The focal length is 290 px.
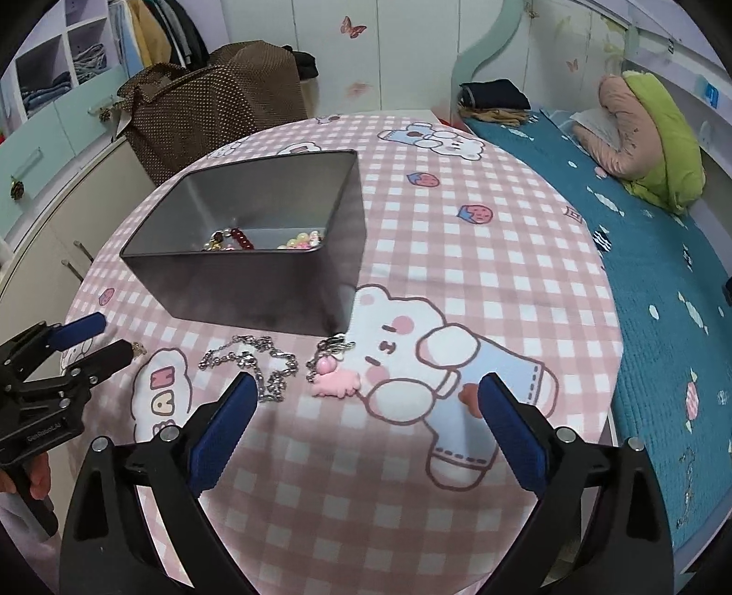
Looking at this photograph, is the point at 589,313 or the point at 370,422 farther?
the point at 589,313

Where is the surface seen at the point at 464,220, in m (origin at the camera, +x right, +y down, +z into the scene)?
(0.079, -0.062, 0.215)

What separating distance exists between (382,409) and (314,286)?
0.226 feet

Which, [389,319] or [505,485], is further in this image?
[389,319]

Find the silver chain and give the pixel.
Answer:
(254, 366)

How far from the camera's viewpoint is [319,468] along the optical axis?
0.391 ft

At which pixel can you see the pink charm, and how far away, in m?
(335,382), 0.143 m

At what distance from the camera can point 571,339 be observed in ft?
0.474

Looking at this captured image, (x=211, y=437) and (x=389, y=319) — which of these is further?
(x=389, y=319)

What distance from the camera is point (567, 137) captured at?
3.239ft

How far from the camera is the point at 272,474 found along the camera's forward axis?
118mm

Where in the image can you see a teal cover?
(666, 320)

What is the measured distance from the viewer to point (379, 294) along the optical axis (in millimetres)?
178

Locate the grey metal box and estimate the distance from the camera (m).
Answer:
(254, 283), 0.129 m

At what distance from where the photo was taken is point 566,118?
1.008 meters

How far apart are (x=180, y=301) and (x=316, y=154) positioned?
12.9 centimetres

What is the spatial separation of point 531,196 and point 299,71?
4.024 feet

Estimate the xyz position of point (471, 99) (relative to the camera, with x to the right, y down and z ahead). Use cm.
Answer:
(46.7, -87.4, 97.5)

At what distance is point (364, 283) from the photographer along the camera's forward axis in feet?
0.606

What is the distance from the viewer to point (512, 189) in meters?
0.240

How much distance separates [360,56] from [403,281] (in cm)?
143.2
